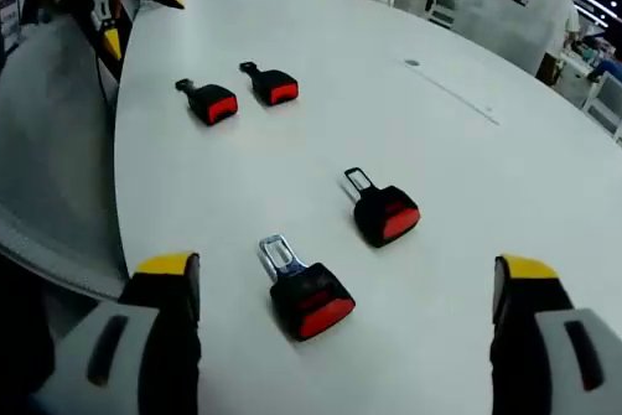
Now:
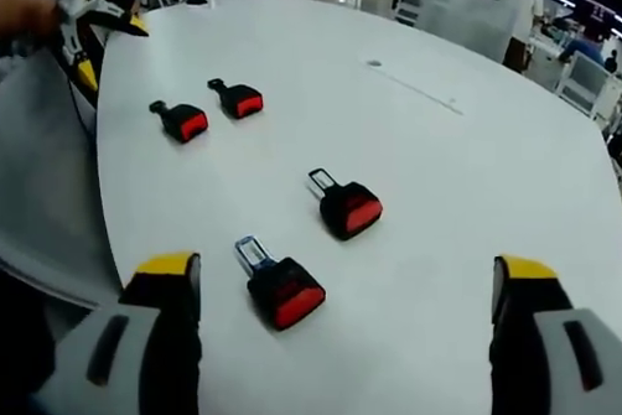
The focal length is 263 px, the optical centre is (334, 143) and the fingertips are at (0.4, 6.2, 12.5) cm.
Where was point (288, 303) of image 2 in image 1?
[315, 314]
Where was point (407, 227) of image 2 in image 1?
[443, 237]
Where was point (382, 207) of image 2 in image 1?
[419, 215]
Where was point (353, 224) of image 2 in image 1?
[390, 232]
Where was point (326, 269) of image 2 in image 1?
[358, 278]
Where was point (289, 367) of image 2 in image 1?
[307, 379]
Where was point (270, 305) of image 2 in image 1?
[294, 314]
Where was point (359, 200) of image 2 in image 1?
[398, 206]
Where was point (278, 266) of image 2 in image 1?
[306, 272]
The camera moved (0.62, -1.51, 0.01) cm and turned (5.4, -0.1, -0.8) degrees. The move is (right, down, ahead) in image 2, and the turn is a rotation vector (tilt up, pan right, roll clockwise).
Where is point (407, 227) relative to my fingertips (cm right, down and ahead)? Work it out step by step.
Same point in image 1: (443, 237)
Lens distortion: too large to triangulate
Depth by eye ≈ 26.0 cm
Right of the camera ≈ 7.6 cm
Down from the camera ≈ 8.9 cm
Offset = (right, down, depth) - fingertips = (7.6, 8.9, 26.0) - (0.4, 6.2, 12.5) = (7.2, 2.7, 13.5) cm
Between the fingers? no
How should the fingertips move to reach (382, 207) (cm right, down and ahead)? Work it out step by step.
Same point in image 1: (419, 215)
Lens distortion: too large to triangulate
Depth by eye ≈ 25.6 cm
Right of the camera ≈ 4.8 cm
Down from the camera ≈ 6.4 cm
Offset = (right, down, depth) - fingertips = (4.8, 6.4, 25.6) - (0.4, 6.2, 12.5) = (4.4, 0.2, 13.1) cm
Between the fingers? no
